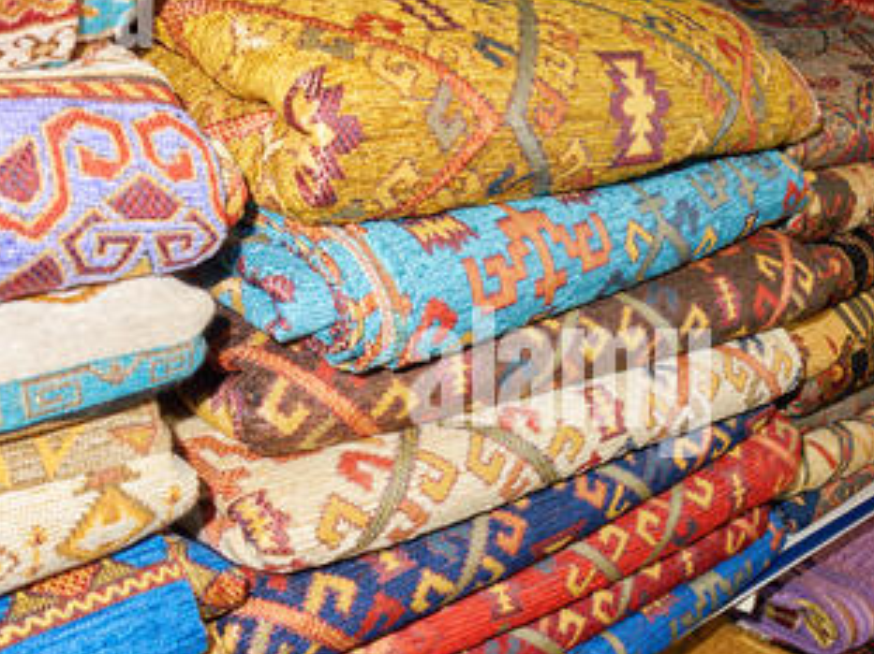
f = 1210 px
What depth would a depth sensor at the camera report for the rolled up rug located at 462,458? 91.4 cm
